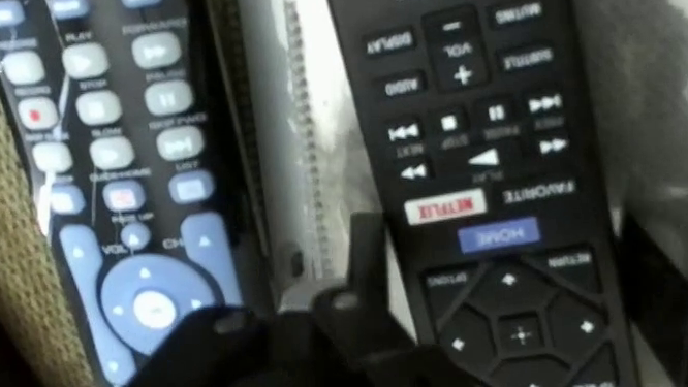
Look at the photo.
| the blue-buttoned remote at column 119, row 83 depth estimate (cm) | 15 |
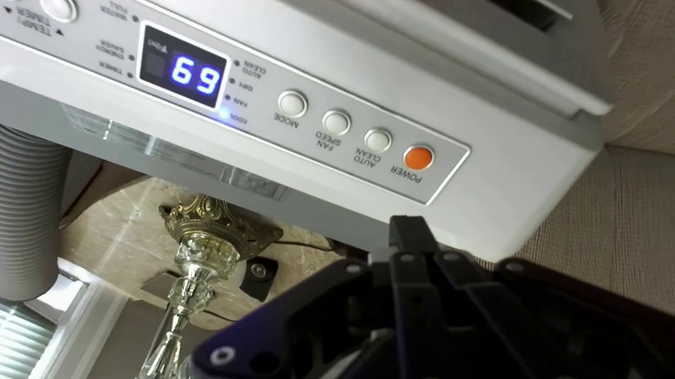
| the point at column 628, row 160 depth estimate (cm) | 69 |
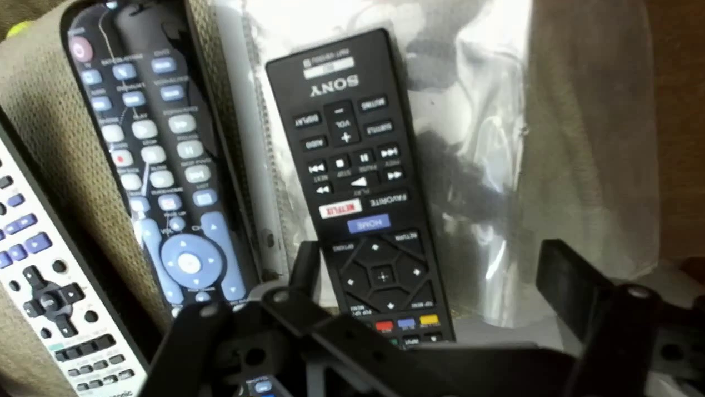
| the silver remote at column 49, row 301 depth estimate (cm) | 19 |
